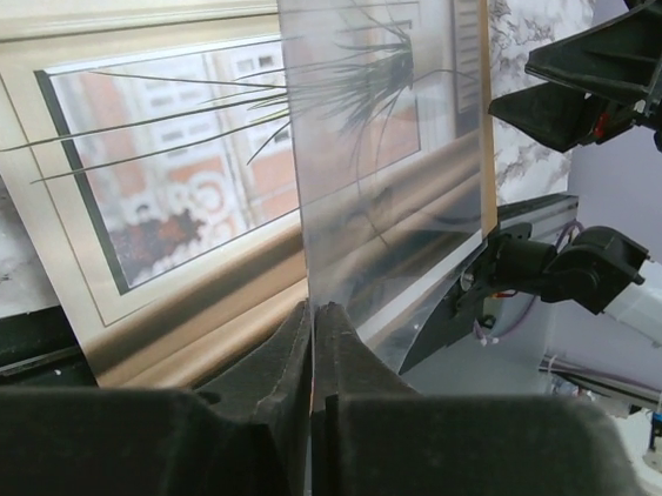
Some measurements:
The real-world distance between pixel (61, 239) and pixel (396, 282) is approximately 26 cm.
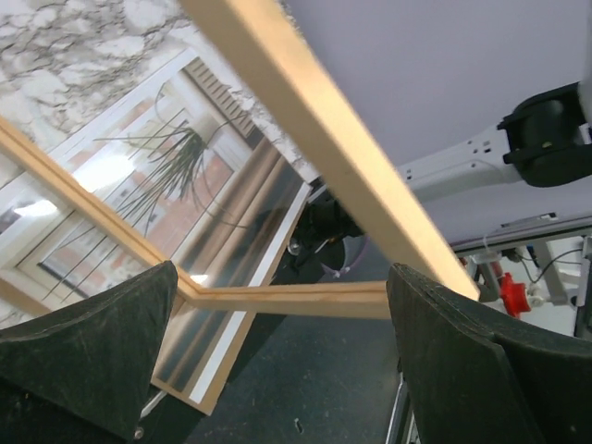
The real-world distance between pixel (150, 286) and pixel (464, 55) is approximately 76 cm.
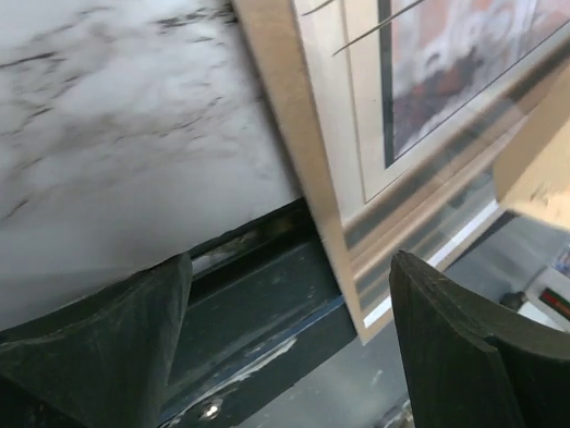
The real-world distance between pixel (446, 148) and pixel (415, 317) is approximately 10 cm.
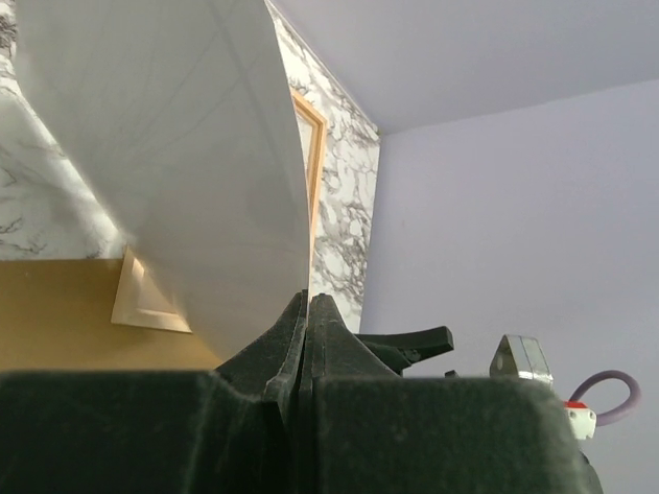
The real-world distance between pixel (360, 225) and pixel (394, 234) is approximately 9 cm.
